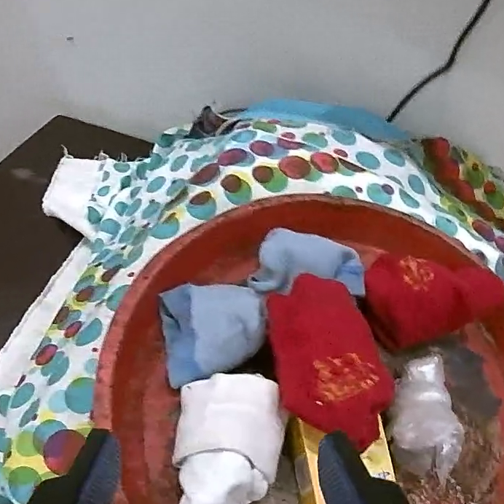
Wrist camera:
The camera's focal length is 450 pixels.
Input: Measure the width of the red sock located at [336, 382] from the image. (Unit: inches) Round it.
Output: 2in
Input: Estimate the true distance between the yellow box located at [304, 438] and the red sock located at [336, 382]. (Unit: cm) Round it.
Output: 5cm
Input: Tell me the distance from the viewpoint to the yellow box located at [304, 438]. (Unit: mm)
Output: 242mm
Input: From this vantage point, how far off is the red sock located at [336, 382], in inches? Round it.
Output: 8in
